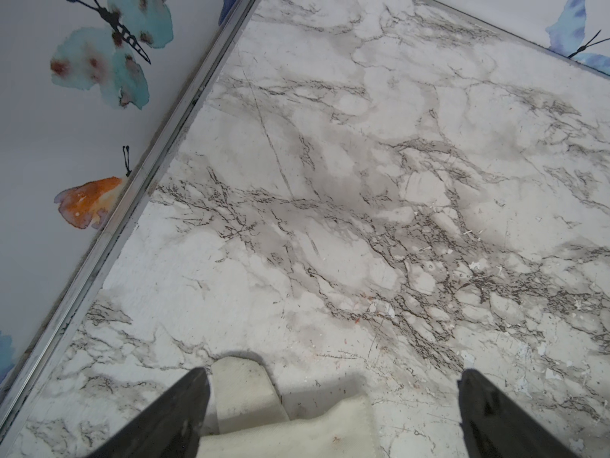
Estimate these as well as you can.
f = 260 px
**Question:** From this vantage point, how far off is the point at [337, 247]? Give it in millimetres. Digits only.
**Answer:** 265

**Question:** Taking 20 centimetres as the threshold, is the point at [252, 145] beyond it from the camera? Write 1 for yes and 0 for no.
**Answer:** 1

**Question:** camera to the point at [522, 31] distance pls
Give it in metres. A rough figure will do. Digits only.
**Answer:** 0.33

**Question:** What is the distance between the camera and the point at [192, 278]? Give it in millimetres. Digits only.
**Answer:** 262

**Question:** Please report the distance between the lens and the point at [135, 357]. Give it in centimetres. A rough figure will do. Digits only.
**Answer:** 25

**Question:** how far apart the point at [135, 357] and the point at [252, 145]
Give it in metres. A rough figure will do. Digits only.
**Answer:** 0.22

